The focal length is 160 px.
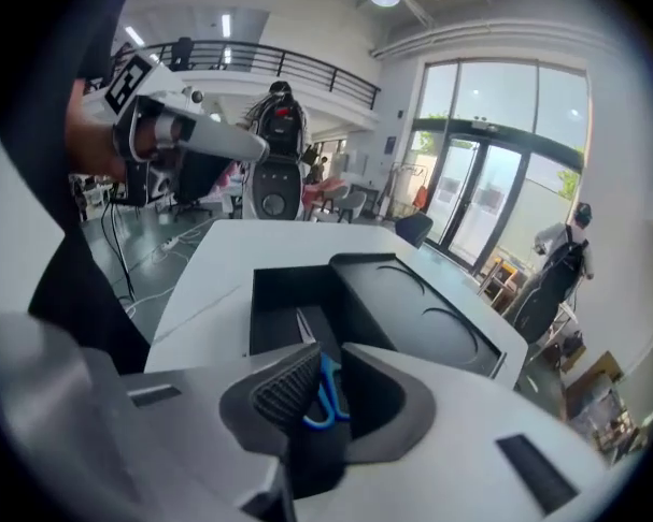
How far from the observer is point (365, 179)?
4.26 m

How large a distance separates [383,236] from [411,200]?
3475 mm

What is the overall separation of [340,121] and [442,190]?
310.8 centimetres

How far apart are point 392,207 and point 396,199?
255 mm

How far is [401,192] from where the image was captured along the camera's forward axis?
3.53m

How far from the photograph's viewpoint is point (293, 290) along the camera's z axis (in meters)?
0.26

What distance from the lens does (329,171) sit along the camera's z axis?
493.1 centimetres

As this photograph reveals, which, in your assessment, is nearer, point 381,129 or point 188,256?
point 188,256

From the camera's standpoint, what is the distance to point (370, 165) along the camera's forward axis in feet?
13.06

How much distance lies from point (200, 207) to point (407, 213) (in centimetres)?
428.6

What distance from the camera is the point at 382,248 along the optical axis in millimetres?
542

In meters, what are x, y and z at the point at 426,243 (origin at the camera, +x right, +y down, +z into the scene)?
(2.228, -0.402, 3.264)

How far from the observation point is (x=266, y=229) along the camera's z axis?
0.49 metres

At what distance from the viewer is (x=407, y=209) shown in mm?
3524

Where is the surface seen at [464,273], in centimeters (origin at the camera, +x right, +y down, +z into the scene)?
(260.1, 22.8, 250.9)

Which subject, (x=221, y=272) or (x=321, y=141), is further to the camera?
(x=321, y=141)

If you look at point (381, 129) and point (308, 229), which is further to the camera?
point (381, 129)

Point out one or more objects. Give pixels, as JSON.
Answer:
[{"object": "blue handle", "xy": [328, 393]}]
